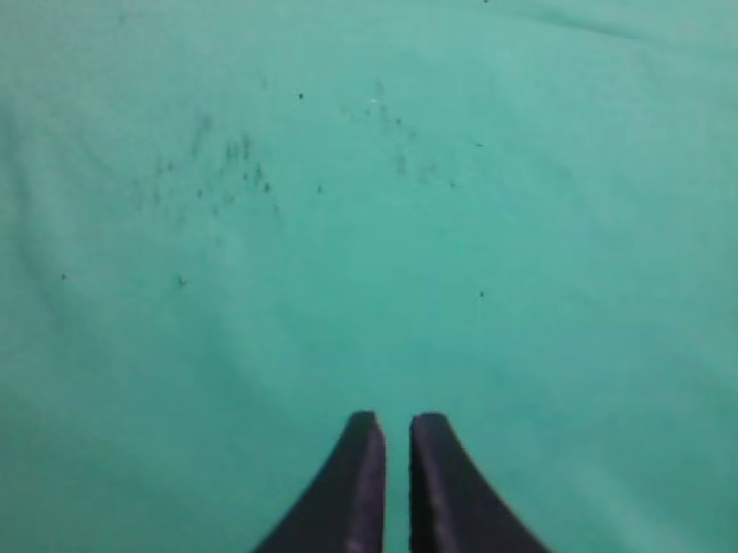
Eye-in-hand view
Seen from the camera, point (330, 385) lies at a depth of 26.6cm.
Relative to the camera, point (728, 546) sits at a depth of 24.0cm.
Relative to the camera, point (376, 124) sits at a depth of 29.2cm.
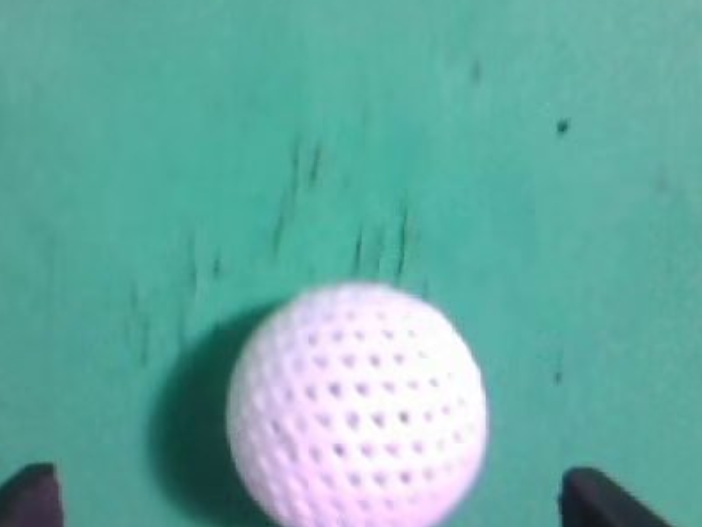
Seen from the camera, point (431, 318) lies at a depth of 14.2cm.
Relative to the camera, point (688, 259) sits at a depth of 15.7cm.
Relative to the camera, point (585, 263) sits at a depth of 15.6cm.
